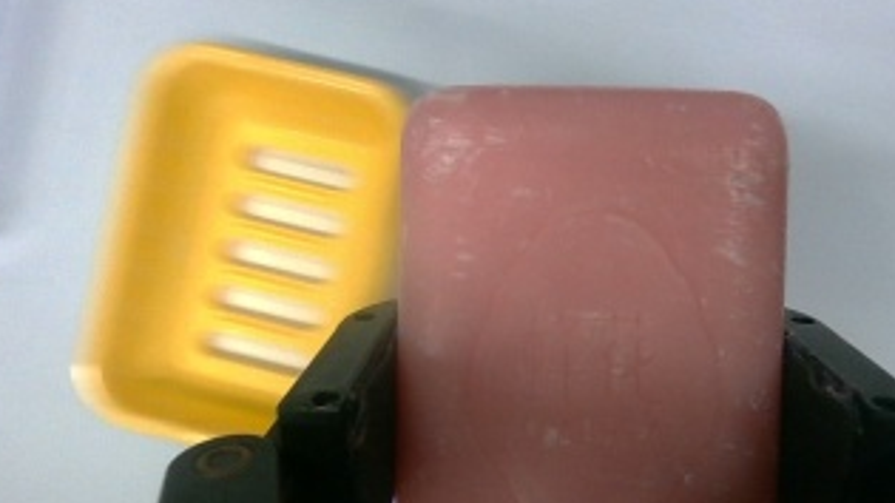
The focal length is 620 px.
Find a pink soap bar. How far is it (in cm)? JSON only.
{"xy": [595, 197], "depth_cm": 7.0}
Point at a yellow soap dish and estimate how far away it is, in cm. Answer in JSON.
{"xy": [248, 254], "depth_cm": 22.6}
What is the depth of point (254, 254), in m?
0.226
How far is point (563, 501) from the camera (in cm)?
7.5
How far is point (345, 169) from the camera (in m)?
0.224
